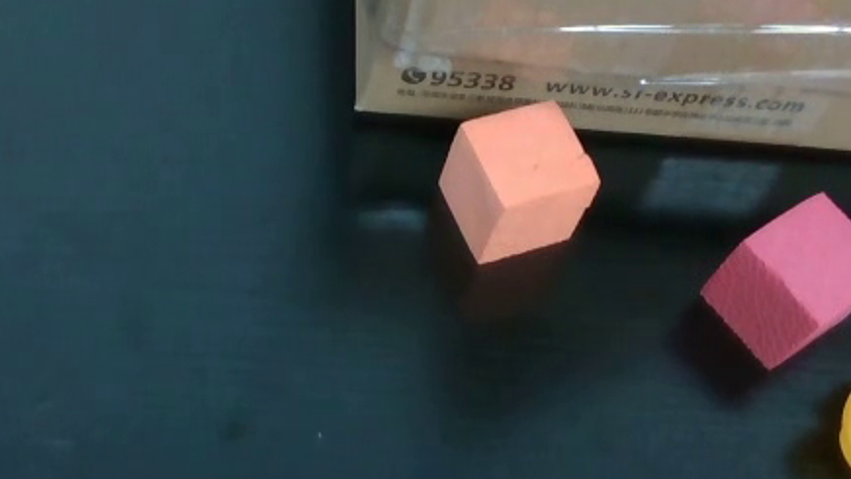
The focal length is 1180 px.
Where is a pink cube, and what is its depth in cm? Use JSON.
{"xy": [791, 282], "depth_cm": 37.1}
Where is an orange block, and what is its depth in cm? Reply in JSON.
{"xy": [517, 184], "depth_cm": 37.6}
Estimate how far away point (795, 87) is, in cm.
40.1
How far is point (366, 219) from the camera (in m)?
0.404
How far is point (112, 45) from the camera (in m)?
0.426
